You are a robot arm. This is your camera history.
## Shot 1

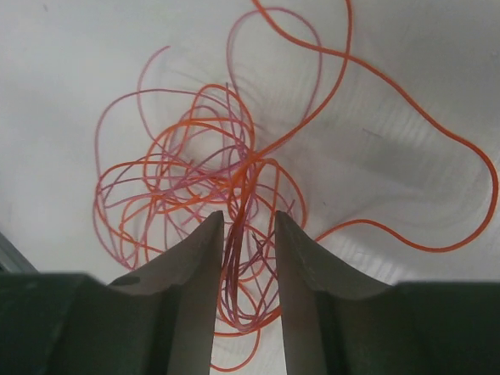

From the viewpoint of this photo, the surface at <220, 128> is 21 centimetres away.
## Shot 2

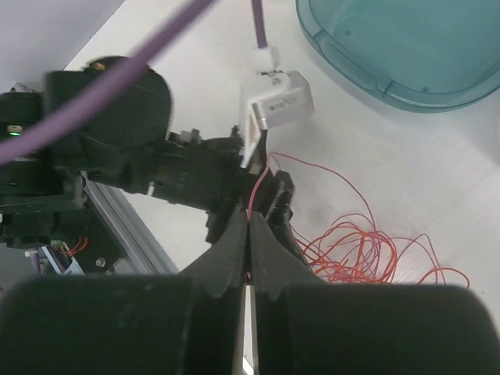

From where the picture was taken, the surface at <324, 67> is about 44 centimetres away.
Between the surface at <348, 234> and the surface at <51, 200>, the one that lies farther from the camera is the surface at <348, 234>.
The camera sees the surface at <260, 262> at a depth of 9 centimetres.
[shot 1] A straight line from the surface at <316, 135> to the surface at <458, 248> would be 8 centimetres long.
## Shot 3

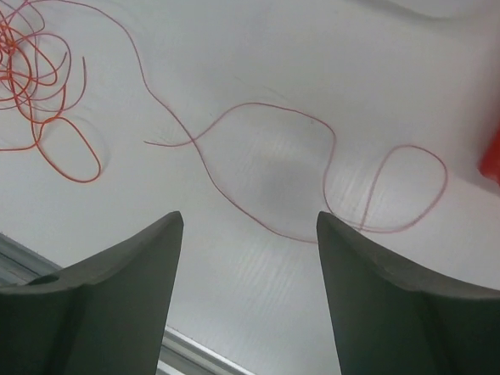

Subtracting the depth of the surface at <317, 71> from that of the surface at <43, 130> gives 5 centimetres.
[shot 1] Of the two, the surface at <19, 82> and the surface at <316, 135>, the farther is the surface at <19, 82>.
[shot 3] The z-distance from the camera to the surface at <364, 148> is 30 centimetres.
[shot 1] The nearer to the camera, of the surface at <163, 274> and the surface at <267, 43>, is the surface at <163, 274>.
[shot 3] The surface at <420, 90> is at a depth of 29 centimetres.
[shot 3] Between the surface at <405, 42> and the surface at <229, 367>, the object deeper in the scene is the surface at <229, 367>.
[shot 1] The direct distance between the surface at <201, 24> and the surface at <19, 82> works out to 24 centimetres.
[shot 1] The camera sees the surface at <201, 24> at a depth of 20 centimetres.
